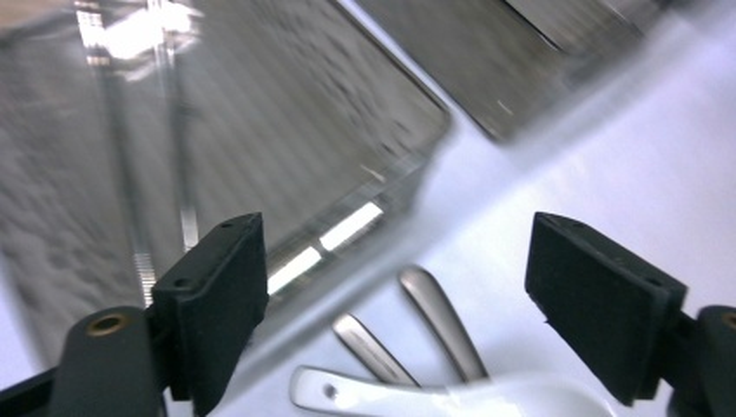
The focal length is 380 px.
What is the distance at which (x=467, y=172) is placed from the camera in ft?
0.72

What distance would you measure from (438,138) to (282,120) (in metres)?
0.12

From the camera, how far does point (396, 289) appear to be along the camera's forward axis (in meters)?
0.19

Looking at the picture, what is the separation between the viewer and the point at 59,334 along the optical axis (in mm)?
176

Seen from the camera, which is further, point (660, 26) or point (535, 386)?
point (660, 26)

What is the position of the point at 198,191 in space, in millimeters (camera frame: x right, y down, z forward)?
(-93, -9, 207)

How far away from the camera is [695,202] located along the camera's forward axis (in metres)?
0.22

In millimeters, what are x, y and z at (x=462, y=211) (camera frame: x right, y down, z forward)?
(53, 1, 211)

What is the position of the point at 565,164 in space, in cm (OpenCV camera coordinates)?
(11.8, -2.7, 22.5)

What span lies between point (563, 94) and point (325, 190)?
0.491 ft

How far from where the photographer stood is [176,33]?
0.811 feet

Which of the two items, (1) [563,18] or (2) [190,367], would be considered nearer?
(2) [190,367]

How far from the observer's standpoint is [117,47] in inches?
9.52

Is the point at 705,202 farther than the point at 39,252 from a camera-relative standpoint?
Yes

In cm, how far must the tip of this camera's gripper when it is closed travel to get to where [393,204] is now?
5.6

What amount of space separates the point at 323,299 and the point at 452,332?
0.07m

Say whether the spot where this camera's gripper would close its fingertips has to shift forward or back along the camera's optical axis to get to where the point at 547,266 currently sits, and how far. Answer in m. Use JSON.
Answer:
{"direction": "back", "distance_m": 0.026}

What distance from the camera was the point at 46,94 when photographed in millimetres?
227

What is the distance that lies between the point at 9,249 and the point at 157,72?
0.13m

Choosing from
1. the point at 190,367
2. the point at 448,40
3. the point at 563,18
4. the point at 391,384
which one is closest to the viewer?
the point at 190,367

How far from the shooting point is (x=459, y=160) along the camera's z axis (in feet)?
0.73

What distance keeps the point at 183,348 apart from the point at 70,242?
17.9 centimetres

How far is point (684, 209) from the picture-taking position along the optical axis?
21.7cm

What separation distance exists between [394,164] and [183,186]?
0.13 m

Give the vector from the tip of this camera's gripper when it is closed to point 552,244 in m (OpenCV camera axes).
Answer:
(0.032, 0.000, -0.029)

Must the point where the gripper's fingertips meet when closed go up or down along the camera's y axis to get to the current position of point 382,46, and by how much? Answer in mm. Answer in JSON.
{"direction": "up", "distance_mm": 75}

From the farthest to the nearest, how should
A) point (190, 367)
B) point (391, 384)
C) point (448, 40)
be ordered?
point (448, 40)
point (391, 384)
point (190, 367)
